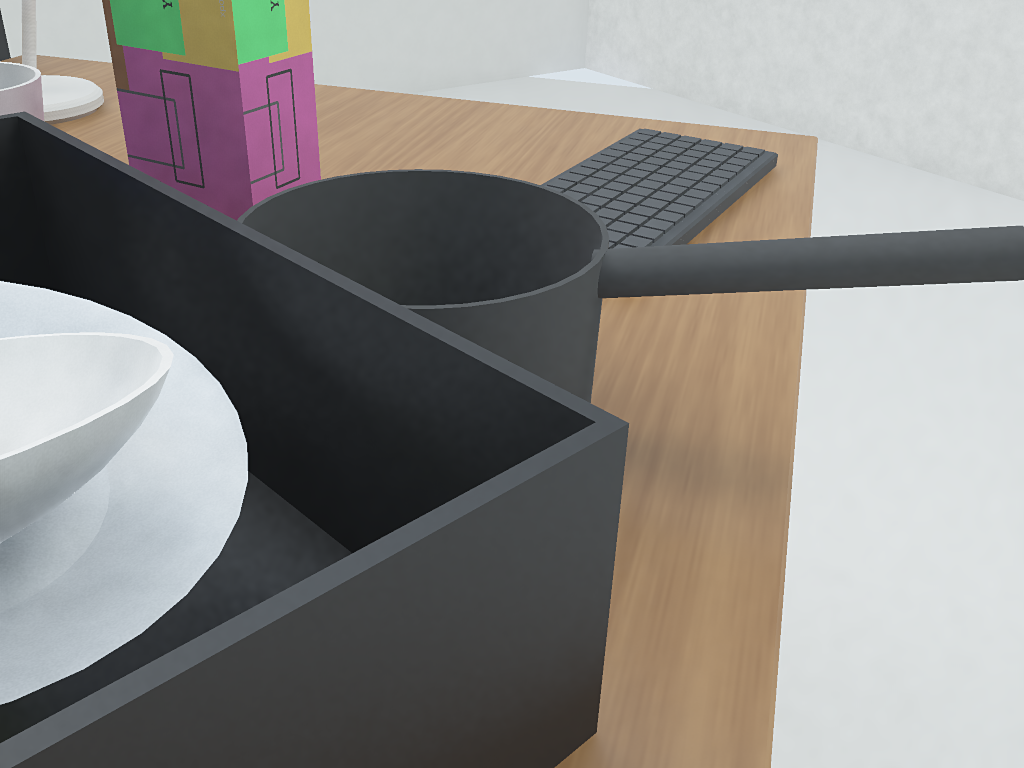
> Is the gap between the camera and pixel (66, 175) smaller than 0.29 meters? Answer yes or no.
no
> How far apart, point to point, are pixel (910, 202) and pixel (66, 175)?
That's roughly 3.39 meters.
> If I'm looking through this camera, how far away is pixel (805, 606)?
I'd say 1.65 meters.
